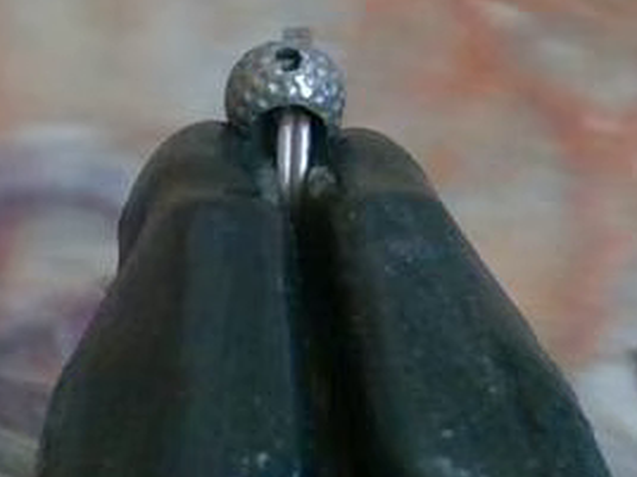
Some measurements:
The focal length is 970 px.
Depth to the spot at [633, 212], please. about 0.516 metres
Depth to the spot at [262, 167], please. about 0.086 metres
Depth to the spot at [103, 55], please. about 0.286 metres
